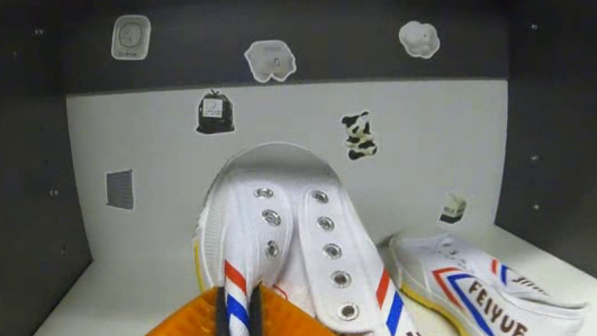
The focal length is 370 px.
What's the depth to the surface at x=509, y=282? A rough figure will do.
The surface at x=509, y=282 sits 219 mm from the camera.

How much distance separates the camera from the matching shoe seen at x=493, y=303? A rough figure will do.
The distance from the camera to the matching shoe seen at x=493, y=303 is 190 mm.

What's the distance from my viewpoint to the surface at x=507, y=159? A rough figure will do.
In this image, the depth of the surface at x=507, y=159 is roughly 381 mm.

